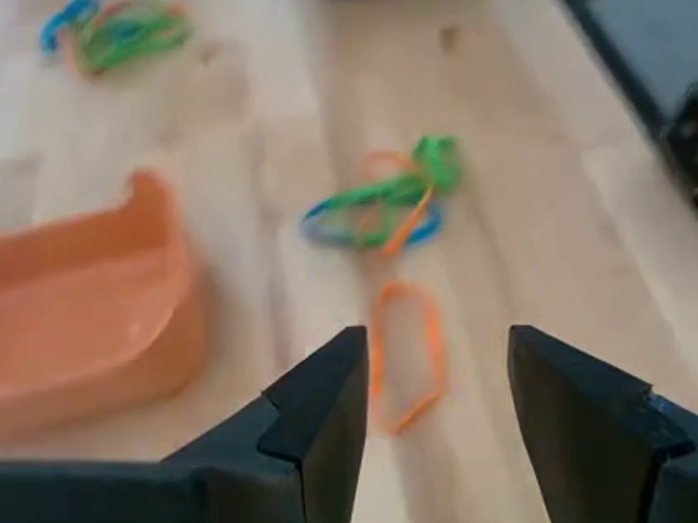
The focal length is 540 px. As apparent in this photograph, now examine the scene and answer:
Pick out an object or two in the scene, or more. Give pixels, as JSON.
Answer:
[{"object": "single orange rubber band", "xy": [406, 352]}]

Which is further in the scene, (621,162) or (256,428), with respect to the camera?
(621,162)

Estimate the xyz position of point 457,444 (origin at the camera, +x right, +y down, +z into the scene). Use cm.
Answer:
(4.8, 8.0, 23.0)

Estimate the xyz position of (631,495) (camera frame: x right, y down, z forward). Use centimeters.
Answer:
(3.3, 2.8, 6.0)

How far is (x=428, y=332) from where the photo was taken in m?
0.260

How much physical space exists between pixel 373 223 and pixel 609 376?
0.225 metres

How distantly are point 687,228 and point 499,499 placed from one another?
0.171 meters

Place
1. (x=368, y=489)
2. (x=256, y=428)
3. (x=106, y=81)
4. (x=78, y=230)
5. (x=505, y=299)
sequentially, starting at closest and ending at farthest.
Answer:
(x=256, y=428), (x=368, y=489), (x=505, y=299), (x=78, y=230), (x=106, y=81)

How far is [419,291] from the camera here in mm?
272

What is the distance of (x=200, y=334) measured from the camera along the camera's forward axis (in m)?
0.255

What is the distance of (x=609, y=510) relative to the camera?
0.214 ft

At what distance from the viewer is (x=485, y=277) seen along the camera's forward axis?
10.65 inches

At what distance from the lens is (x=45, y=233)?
0.284 m

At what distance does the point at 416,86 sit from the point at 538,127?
0.085 metres

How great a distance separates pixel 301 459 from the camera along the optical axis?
60 mm

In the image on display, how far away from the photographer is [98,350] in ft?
0.920

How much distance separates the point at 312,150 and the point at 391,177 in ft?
0.181

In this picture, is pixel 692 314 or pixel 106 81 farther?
pixel 106 81
